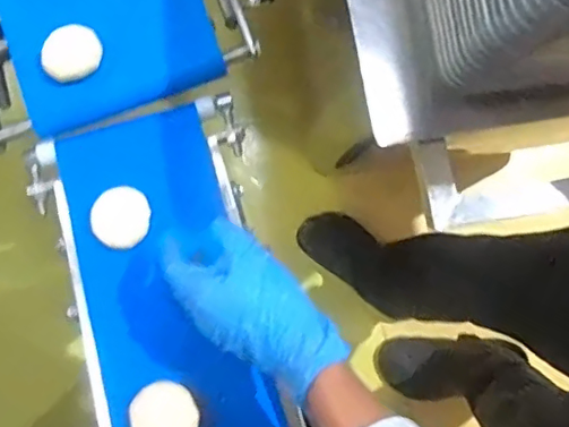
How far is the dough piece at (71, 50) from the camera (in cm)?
61.9
